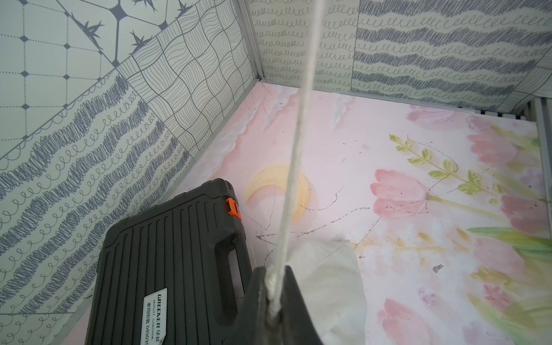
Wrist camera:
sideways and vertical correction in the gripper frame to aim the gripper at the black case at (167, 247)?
left by 19.1 cm and down by 19.2 cm
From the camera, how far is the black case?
35.3 cm
